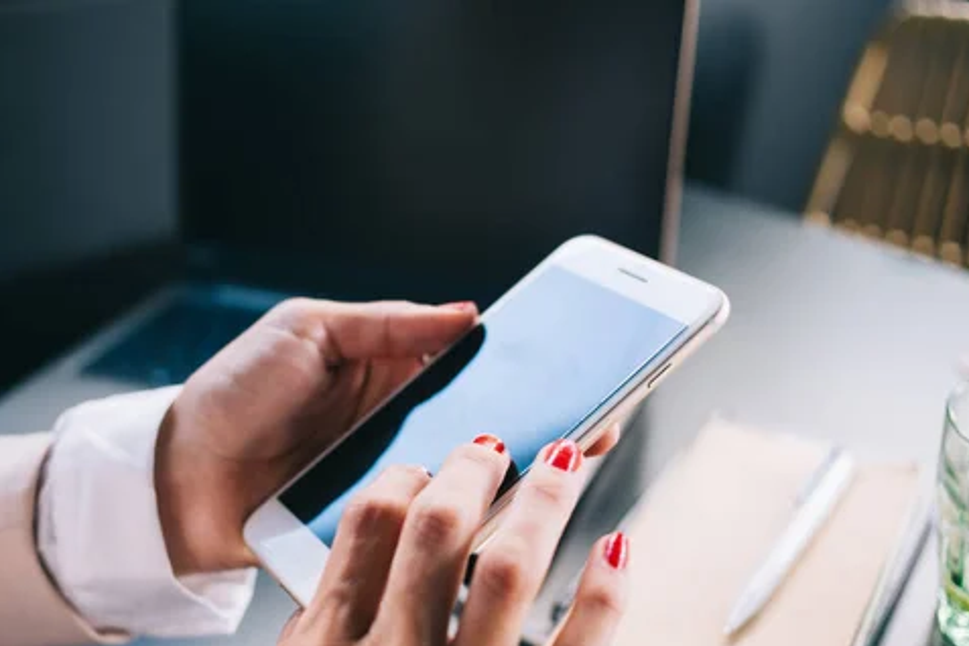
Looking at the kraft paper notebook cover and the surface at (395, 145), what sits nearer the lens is the kraft paper notebook cover.
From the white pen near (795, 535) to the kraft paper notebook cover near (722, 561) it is 4 centimeters.
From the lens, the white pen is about 88 centimeters away.
